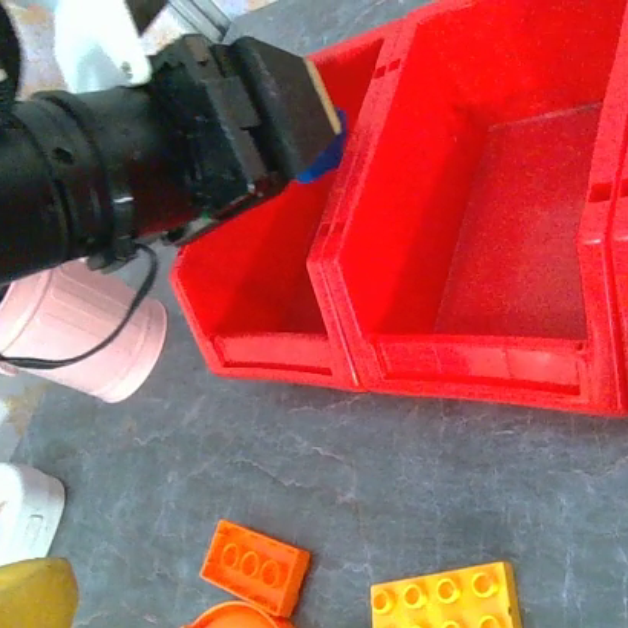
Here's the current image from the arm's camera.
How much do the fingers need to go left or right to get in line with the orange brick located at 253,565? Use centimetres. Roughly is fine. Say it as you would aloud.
left six centimetres

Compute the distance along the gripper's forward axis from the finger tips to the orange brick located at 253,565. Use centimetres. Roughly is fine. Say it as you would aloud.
sixteen centimetres

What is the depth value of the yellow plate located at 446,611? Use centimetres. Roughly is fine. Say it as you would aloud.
twenty-four centimetres

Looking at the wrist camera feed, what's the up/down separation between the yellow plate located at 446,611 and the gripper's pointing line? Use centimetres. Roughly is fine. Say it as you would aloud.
down twelve centimetres

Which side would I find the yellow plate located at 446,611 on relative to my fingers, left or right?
right

